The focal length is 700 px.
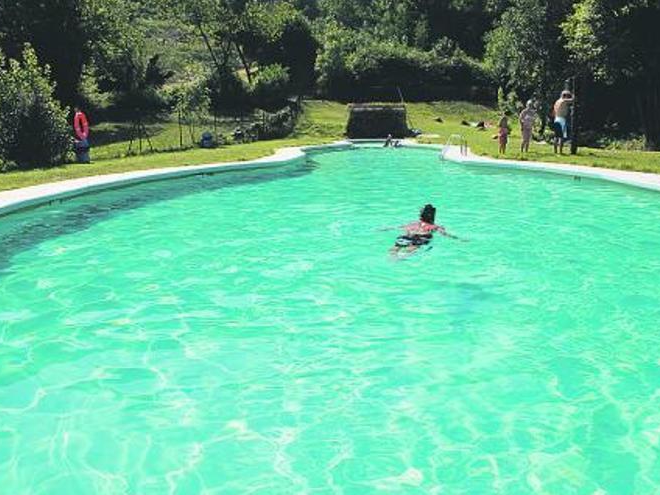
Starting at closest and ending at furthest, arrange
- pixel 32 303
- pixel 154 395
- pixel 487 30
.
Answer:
pixel 154 395, pixel 32 303, pixel 487 30

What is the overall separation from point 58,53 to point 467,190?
3300cm

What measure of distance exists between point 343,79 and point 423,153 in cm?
2380

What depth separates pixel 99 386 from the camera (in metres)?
7.74

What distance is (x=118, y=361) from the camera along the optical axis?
27.7 ft

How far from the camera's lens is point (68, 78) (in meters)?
44.2

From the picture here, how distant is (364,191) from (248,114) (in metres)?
27.0

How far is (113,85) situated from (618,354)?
47797 mm

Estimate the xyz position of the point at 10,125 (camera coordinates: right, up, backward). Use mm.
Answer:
(-10416, 3984, -23409)

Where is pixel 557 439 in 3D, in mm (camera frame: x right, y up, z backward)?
(2099, -1772, -6383)

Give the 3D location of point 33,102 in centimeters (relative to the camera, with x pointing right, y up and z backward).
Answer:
(-972, 476, -2352)

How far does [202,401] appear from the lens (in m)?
7.33

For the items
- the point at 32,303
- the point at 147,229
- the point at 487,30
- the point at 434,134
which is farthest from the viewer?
the point at 487,30

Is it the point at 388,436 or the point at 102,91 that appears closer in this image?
the point at 388,436

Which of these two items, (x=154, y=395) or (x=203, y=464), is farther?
(x=154, y=395)

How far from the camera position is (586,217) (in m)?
15.5

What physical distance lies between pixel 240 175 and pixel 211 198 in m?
3.65

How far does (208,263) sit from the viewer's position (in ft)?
41.7

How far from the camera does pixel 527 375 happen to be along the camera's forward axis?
780 cm

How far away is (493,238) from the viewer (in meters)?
14.1

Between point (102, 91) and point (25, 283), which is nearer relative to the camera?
point (25, 283)

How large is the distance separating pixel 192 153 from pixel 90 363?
1982 centimetres

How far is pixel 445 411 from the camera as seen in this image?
702 centimetres
